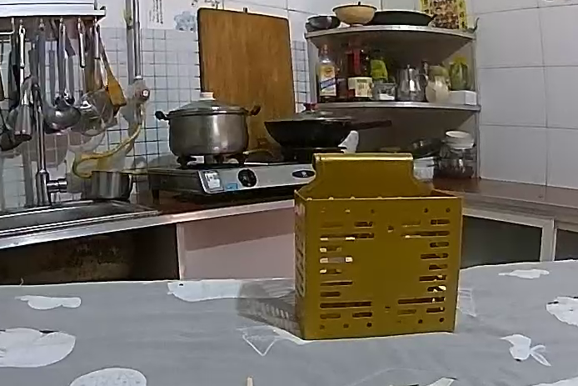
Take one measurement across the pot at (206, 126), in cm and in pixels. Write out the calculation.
True size ~ 18.0 cm
Opposite edges: (206, 97), (210, 156)
Size in the image = sqrt((210 - 206)**2 + (156 - 97)**2) = 59 px
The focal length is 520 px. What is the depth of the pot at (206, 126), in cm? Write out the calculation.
Depth = focal length * true size / size in the image = 520 * 18.0 / 59 = 158.6 cm
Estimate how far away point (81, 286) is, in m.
0.637
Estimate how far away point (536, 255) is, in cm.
133.2
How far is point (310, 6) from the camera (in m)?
2.066
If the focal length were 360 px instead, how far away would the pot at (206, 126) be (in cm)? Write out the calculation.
Depth = focal length * true size / size in the image = 360 * 18.0 / 59 = 109.8 cm
